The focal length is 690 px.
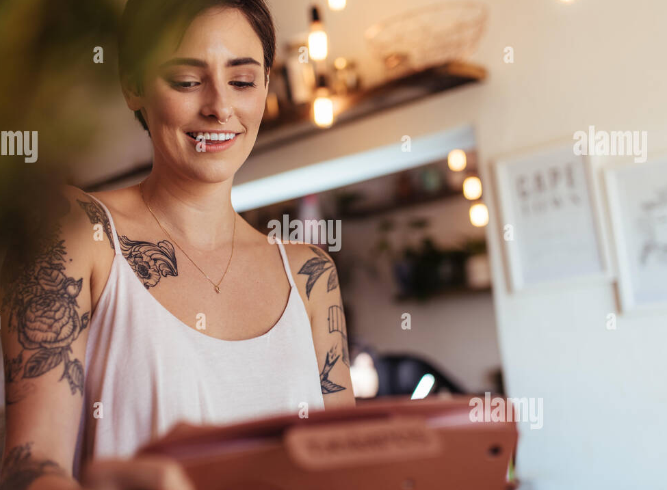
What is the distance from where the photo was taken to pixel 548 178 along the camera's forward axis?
235 centimetres

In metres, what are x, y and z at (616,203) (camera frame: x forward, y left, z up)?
(2.21, -0.88, 0.13)

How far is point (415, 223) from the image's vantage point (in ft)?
14.4

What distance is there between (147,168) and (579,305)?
1.96 meters

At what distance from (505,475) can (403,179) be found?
4.13m

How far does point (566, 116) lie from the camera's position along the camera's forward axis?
2327 millimetres

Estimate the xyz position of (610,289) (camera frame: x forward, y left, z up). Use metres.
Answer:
(2.22, -0.87, -0.14)

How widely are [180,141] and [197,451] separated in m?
0.53

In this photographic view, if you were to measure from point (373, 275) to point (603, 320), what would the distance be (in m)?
2.48

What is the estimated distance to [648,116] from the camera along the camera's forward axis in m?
2.17

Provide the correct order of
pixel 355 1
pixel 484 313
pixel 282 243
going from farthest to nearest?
pixel 484 313 > pixel 355 1 > pixel 282 243

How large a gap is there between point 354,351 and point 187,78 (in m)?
2.61

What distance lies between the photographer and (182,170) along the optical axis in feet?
2.72

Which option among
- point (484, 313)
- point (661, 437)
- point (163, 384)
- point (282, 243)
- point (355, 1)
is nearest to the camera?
point (163, 384)

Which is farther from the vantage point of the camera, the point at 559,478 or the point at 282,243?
the point at 559,478

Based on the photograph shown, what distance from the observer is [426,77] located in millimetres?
2450

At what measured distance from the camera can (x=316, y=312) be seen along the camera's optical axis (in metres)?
1.00

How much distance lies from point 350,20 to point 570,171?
123 centimetres

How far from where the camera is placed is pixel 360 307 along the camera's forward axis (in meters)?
4.68

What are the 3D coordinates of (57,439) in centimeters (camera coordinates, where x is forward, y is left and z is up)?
(57, 23, -16)

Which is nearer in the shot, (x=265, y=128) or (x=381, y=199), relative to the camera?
(x=265, y=128)

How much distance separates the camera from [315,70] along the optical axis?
2974 mm

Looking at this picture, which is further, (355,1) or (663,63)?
(355,1)
